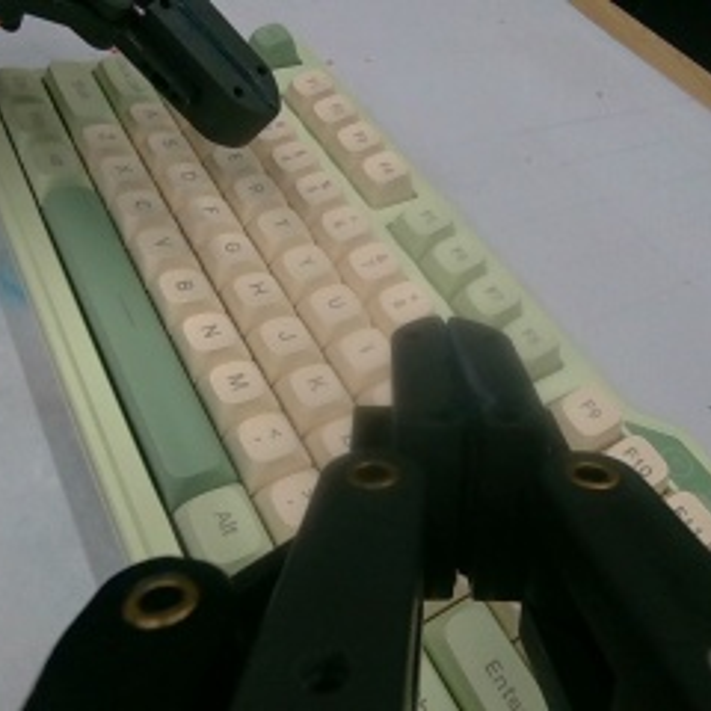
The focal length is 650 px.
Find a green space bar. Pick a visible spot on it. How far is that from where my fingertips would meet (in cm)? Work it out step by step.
Where the fingertips would meet: at (443, 393), depth ~ 11.2 cm
Green space bar: at (182, 448), depth ~ 15.9 cm
Forward = object depth - fingertip depth = 15.9 - 11.2 = 4.7 cm
Right of the fingertips ~ -6.1 cm
Down from the fingertips ~ 1.7 cm
Distance = sqrt(forward**2 + right**2 + down**2) = sqrt(4.7**2 + (-6.1)**2 + 1.7**2) = 7.9 cm
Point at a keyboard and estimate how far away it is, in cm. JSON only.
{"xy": [229, 268], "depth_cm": 19.7}
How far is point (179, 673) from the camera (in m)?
0.05
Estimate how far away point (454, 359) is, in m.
0.10
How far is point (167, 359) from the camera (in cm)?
17.4
